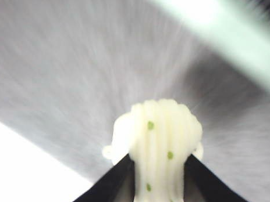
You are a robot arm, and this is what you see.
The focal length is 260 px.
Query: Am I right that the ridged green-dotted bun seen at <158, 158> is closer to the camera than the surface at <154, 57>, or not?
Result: Yes.
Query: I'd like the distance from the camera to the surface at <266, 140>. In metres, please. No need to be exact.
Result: 0.19 metres.
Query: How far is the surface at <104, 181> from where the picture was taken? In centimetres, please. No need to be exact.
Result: 9 centimetres.
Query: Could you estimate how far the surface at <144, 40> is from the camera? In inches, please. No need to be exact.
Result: 7 inches.
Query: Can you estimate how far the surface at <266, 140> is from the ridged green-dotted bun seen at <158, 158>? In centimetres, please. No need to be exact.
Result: 12 centimetres.
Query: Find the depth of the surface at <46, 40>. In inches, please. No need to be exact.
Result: 8 inches.
